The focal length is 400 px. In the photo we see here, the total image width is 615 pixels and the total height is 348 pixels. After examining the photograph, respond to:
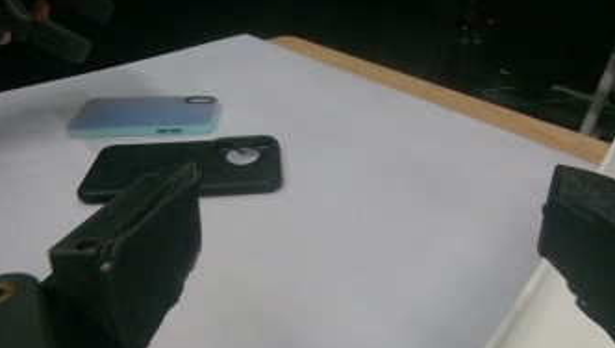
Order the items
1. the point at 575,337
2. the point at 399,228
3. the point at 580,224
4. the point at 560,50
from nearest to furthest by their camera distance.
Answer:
the point at 580,224, the point at 575,337, the point at 399,228, the point at 560,50

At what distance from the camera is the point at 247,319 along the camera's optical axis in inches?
9.65

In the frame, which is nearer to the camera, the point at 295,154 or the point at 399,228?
the point at 399,228

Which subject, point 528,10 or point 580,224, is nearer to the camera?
point 580,224

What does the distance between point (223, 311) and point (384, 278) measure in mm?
104

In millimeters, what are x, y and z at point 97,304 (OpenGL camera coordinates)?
(-32, -20, -63)

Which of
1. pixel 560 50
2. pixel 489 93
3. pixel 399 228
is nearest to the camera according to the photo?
pixel 399 228

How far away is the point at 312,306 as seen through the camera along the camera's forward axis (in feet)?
0.823

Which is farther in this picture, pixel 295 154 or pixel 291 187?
pixel 295 154

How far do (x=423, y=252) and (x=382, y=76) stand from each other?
1.209 feet

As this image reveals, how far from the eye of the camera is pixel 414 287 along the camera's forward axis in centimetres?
26.0

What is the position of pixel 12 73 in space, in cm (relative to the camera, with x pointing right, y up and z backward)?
(-68.6, 23.6, -96.2)

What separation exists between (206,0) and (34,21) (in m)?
1.074

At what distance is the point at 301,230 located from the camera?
0.305 meters

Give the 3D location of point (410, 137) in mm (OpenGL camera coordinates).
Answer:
(108, 38, -414)

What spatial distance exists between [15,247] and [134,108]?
0.654 feet

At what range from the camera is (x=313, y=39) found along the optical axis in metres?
1.698

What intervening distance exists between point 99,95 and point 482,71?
1911mm

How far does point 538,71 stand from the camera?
1621mm

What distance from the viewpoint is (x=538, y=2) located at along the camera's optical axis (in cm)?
157.9

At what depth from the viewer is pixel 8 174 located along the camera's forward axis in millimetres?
365

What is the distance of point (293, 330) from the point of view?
0.238m

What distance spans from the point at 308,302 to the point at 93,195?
0.639 feet
